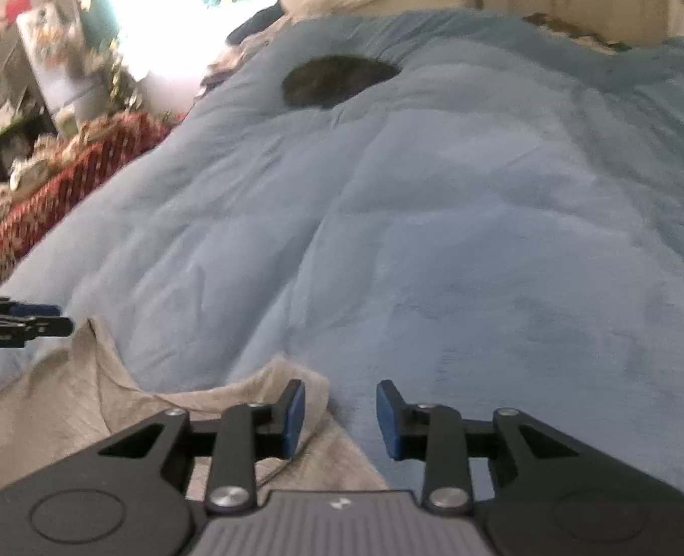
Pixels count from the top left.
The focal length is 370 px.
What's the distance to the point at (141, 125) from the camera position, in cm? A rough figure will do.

Approximately 133 cm

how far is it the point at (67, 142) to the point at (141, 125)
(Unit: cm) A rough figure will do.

Approximately 33 cm

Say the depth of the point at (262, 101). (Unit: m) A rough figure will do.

Approximately 0.84 m

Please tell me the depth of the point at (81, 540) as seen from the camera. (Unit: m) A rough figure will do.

Approximately 0.04 m

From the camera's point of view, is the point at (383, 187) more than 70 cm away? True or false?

False

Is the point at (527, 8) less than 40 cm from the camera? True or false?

False

